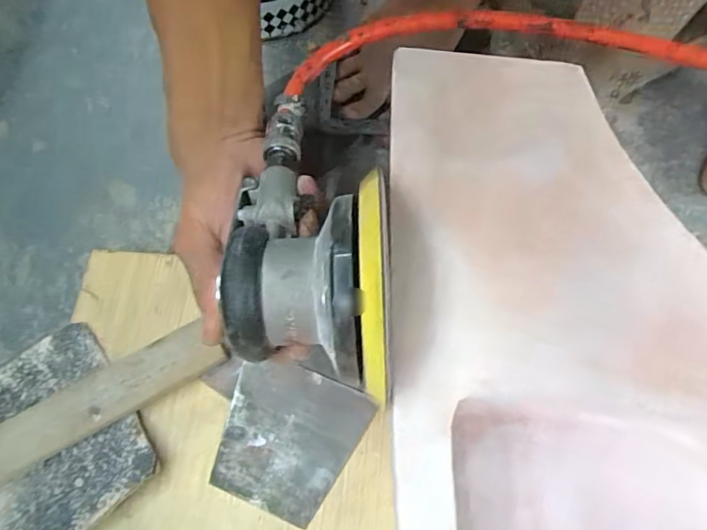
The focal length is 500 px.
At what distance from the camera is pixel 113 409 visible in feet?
1.178

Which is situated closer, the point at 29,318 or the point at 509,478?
the point at 509,478

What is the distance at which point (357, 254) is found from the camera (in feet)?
0.731

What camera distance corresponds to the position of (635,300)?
252mm

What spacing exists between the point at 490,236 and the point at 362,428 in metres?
0.177

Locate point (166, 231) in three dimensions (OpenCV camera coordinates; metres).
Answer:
(-0.178, -0.032, 0.477)

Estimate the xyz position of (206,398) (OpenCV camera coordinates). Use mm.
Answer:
(-109, 100, 373)

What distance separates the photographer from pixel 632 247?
10.32 inches

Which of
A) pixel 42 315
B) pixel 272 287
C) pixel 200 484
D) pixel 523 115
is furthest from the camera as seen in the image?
pixel 42 315

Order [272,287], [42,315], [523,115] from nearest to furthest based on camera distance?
[272,287], [523,115], [42,315]

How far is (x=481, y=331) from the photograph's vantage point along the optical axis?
0.246 metres

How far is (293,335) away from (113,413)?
0.632 feet

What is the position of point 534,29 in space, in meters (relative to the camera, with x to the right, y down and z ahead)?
(0.133, -0.174, 0.375)

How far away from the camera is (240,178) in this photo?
0.301 m

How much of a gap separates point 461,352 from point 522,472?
11.0 cm

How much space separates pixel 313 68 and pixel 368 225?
0.582 ft

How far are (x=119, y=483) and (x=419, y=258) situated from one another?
0.858ft

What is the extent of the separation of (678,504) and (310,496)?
0.725 ft

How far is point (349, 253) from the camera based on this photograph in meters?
0.223

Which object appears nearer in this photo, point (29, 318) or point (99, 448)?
point (99, 448)

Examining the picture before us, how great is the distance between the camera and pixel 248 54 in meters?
0.321

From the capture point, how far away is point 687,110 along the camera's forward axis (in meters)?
0.498

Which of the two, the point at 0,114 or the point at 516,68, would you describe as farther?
the point at 0,114
